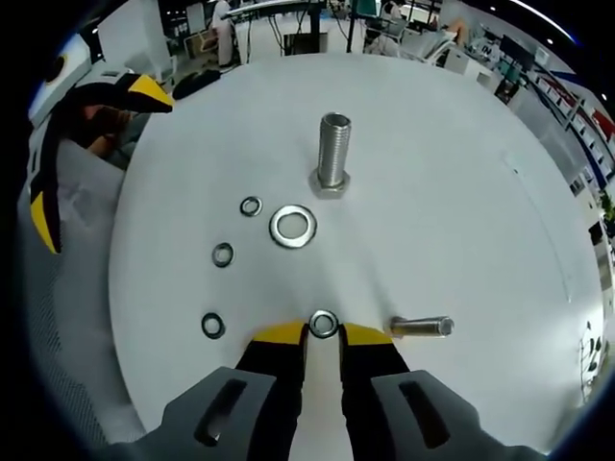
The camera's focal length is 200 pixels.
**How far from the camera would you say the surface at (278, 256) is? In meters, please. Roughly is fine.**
0.14

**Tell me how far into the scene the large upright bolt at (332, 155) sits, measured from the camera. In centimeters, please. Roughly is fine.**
13

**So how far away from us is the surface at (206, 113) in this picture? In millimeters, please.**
228

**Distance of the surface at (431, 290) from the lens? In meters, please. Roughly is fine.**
0.13

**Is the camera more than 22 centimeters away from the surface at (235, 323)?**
No

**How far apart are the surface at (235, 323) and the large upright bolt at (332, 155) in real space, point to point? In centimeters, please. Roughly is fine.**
13

